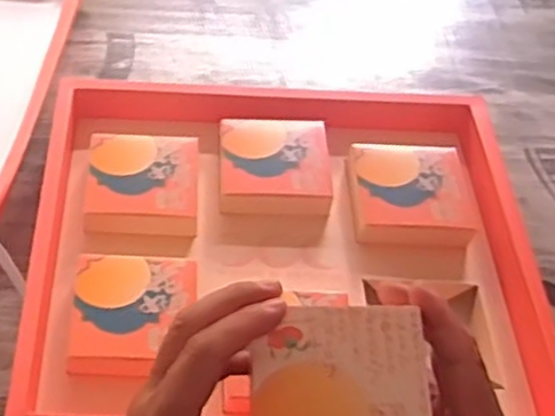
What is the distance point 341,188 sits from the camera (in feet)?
2.081

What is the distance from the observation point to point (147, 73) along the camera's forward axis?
746 mm

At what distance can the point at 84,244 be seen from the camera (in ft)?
1.866

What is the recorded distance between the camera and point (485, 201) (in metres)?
0.633

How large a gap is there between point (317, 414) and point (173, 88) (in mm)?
373

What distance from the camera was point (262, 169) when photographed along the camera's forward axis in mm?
617

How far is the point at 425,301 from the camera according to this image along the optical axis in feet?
1.303

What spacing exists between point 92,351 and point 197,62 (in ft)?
1.215

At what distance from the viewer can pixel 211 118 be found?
0.648 meters

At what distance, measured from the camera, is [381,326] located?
390 mm

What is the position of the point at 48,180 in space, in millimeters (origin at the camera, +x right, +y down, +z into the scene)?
(-178, -21, 575)

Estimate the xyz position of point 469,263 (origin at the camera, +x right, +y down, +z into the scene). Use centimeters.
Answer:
(14.4, 4.4, 61.4)

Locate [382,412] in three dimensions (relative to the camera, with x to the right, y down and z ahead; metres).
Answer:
(0.049, 0.098, 0.371)

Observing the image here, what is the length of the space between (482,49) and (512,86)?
1.98 inches

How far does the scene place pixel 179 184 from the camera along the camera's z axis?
1.921ft
